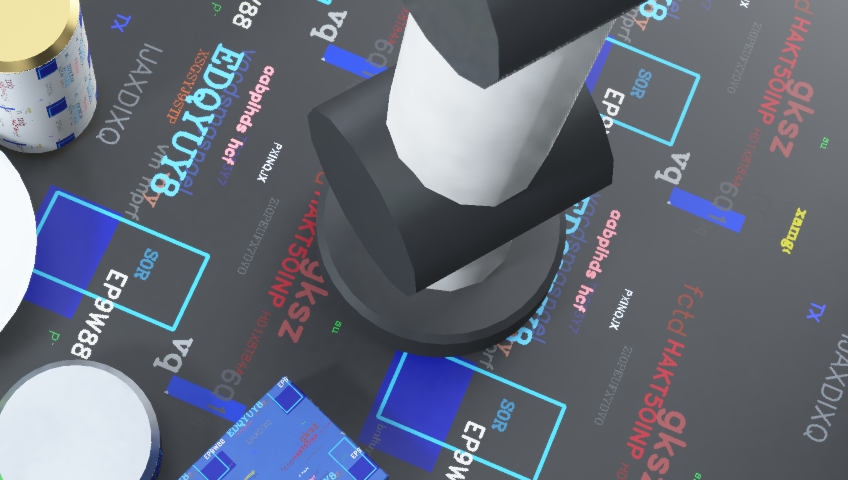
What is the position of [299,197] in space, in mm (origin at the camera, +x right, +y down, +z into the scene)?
(-66, -23, 1135)

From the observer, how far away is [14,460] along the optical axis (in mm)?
1047

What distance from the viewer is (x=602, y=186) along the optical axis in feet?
3.267

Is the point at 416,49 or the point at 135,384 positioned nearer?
the point at 416,49

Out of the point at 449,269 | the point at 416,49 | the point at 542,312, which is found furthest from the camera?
the point at 542,312

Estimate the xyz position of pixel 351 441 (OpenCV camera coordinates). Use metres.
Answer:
(-0.036, 0.101, 1.069)

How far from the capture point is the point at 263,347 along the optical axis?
3.639 feet

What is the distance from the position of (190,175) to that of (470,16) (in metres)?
0.471

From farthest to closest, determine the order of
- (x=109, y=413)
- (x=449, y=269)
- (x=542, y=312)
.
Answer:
(x=542, y=312), (x=109, y=413), (x=449, y=269)

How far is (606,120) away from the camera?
116.1 cm

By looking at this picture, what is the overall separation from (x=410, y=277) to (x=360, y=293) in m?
0.118

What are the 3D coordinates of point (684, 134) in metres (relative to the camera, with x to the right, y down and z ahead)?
(0.142, -0.058, 1.162)

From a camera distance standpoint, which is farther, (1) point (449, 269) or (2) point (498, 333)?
(2) point (498, 333)

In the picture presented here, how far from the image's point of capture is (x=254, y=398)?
1101 mm

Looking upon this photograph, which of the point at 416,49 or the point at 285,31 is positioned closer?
the point at 416,49

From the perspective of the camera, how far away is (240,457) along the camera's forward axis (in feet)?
3.485

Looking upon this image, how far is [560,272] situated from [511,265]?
0.153ft

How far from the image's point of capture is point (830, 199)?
1156mm

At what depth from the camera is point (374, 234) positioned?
0.995m

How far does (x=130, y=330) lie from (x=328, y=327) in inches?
4.05

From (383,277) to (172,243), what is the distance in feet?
0.388

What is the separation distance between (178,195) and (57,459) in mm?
163

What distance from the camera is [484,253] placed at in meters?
0.983
